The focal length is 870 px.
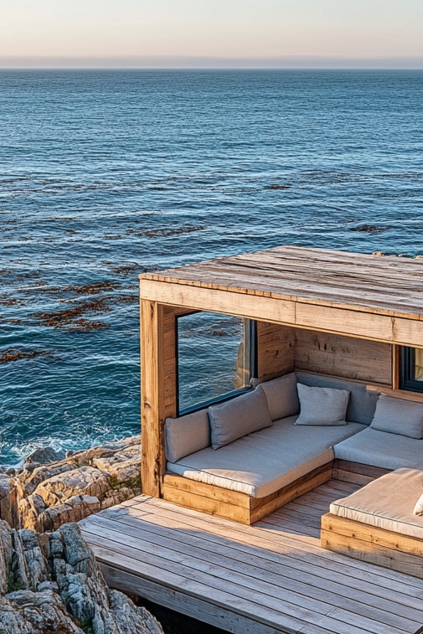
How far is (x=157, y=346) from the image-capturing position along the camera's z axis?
30.3ft

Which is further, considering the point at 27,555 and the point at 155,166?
the point at 155,166

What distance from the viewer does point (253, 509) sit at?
8.70 metres

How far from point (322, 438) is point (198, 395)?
1.52m

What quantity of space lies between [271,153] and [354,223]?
27.6 metres

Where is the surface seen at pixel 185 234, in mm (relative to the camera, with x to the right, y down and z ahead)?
(-1021, -3278, 34838)

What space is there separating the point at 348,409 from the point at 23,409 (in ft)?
32.2

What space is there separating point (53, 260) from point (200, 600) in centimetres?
2526

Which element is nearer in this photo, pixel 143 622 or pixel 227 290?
pixel 143 622

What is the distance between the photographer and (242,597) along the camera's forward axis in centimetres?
739

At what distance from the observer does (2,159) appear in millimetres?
59788

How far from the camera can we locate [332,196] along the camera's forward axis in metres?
43.7

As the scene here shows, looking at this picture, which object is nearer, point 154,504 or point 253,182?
point 154,504

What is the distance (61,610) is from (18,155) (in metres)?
58.7

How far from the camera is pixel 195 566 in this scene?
7.97 metres

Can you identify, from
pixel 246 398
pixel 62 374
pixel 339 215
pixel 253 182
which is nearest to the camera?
pixel 246 398

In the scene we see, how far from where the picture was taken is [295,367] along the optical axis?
11130 mm

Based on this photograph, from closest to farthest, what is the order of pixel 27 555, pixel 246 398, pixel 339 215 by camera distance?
pixel 27 555, pixel 246 398, pixel 339 215

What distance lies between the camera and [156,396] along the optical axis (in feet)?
30.7

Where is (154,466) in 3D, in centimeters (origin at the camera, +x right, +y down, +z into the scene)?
(-61, 162, 944)

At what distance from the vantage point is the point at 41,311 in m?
25.7

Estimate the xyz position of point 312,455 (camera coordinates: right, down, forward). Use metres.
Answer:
(1.10, 1.51, 9.46)

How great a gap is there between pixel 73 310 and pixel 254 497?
58.4 feet
